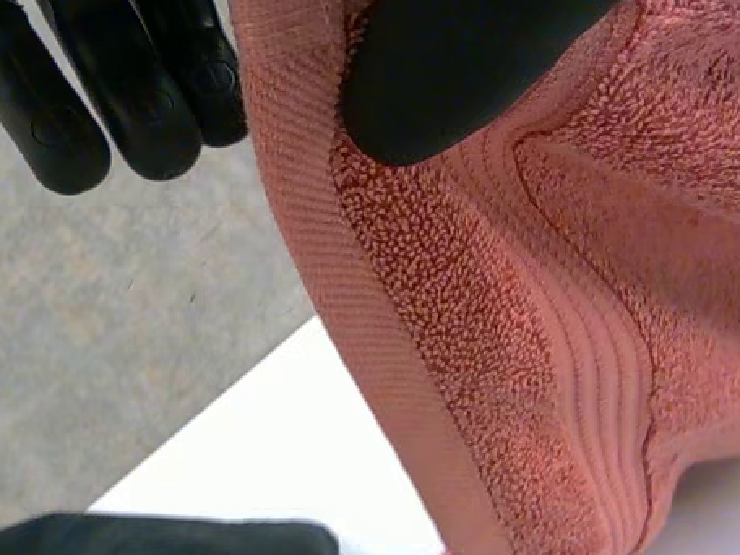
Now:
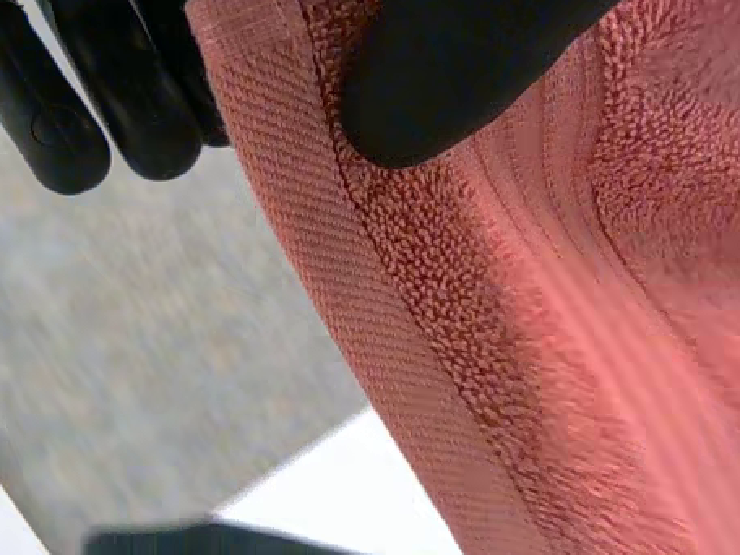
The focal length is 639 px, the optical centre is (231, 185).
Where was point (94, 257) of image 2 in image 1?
out of view
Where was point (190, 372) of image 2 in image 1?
[47, 349]
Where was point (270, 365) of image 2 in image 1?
[138, 331]
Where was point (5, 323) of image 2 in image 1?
out of view
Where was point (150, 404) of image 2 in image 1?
[4, 391]
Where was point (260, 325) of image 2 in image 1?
[122, 288]
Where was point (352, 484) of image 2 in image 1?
[234, 446]
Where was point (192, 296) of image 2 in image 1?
[40, 264]
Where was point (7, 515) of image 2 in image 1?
out of view
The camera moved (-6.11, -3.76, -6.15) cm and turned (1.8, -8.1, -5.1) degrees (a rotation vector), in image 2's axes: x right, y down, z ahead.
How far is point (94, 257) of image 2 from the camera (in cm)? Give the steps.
Same point in image 1: out of view, so can't triangulate
Depth ≈ 67.9 cm
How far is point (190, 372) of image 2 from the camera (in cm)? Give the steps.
Same point in image 1: (47, 349)
Lens distortion: small
Corrected for the turn = (47, 349) rotated by (-1.8, 8.1, 5.1) degrees = (126, 352)
Shift in x = 126 - 190 = -64 px
Pixels from centre = 126 - 231 = -105 px
Depth = (focal length * move right - pixels from centre * move ahead) / shift = (639 * (-6.11) - (-105) * (-6.15)) / (-64) = (-3904.29 - 645.75) / (-64) = -4550.04 / (-64) = 71.1 cm
